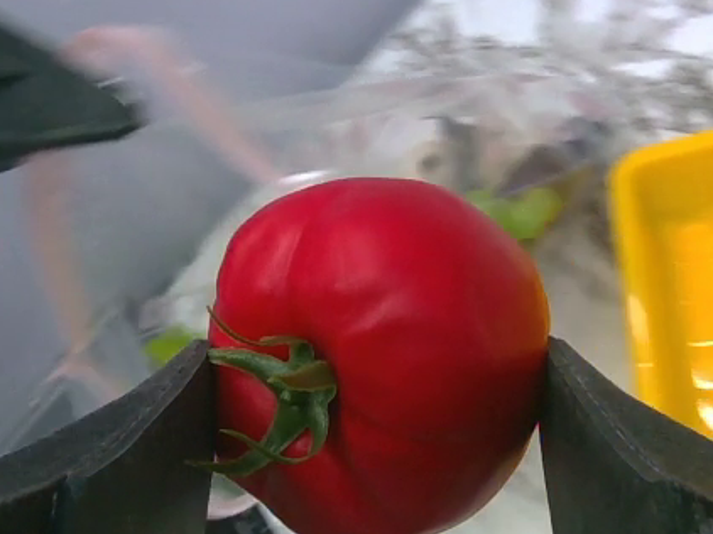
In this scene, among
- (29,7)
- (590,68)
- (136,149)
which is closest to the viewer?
(590,68)

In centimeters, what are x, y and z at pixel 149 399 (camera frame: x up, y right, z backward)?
(-2.1, -3.3, -11.0)

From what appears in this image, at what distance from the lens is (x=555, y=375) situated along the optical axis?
0.393ft

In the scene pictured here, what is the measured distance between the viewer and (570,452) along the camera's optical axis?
0.351ft

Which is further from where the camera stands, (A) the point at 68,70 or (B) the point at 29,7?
(B) the point at 29,7

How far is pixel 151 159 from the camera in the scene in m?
0.64

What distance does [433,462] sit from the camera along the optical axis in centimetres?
11.7

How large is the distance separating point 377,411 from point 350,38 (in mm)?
605

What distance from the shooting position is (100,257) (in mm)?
669

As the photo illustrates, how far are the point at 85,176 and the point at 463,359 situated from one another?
0.57m

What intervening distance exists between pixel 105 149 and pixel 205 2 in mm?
158

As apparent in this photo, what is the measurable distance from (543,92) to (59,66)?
1.189 feet

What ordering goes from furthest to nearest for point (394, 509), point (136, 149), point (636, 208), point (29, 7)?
1. point (136, 149)
2. point (29, 7)
3. point (636, 208)
4. point (394, 509)

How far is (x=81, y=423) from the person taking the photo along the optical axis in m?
0.10

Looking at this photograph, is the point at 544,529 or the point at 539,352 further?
the point at 544,529

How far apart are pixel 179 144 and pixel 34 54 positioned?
16.69 inches

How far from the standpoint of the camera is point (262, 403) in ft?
0.40

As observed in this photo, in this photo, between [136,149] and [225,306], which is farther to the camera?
[136,149]

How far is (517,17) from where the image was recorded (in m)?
0.54

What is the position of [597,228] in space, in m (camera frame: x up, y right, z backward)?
(0.025, 0.156, -0.418)

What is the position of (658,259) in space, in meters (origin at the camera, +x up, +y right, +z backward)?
(0.004, 0.171, -0.363)

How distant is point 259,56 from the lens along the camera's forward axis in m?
0.63

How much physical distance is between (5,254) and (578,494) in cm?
63.0
